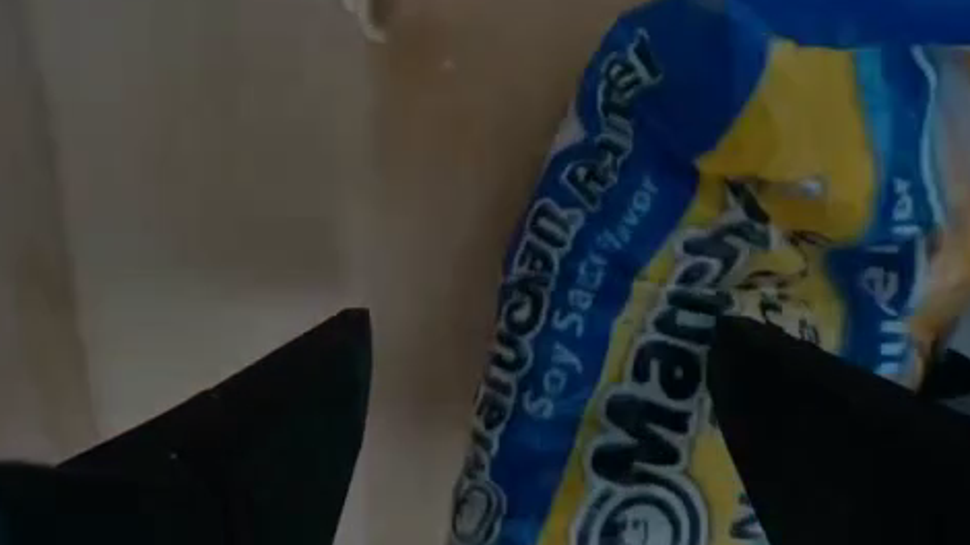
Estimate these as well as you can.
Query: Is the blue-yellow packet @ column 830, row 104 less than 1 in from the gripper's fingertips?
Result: No
